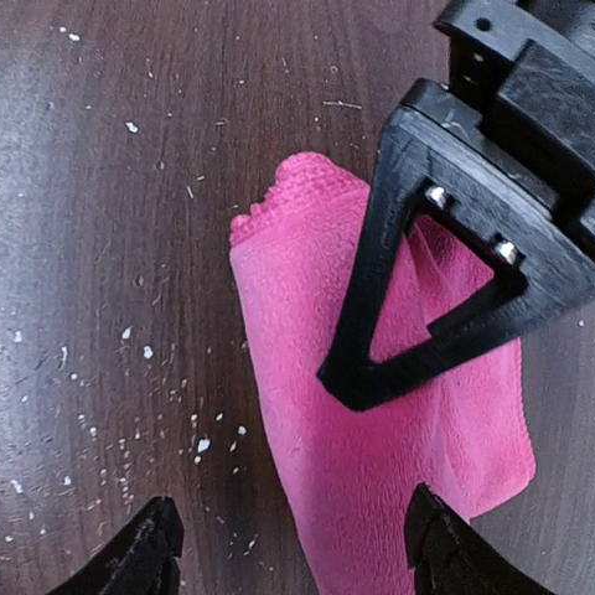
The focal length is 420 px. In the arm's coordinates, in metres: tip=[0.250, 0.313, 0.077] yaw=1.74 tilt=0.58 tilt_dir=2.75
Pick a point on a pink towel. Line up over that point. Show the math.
Pink towel: pixel (350, 467)
Where the gripper would land: (240, 450)
Gap right in the image ~ 0.023 m
Gap up in the image ~ 0.005 m, ignoring height (the point only appears below the landing spot because of the viewpoint)
Image right, in the arm's axes = (cos(yaw), sin(yaw)) = (cos(1.74), sin(1.74)) = (-0.168, 0.986)
Image up, in the arm's axes = (-sin(yaw), cos(yaw)) = (-0.986, -0.168)
Move = gap right * image right + gap up * image up = 0.023 * (-0.168, 0.986) + 0.005 * (-0.986, -0.168) = (-0.009, 0.022) m
Target = tip + move = (0.250, 0.313) + (-0.009, 0.022) = (0.241, 0.335) m
Length of the move = sqrt((-0.009)**2 + 0.022**2) = 0.024 m
Lined up before the move (within 0.02 m)? 0.024 >= 0.02, so no
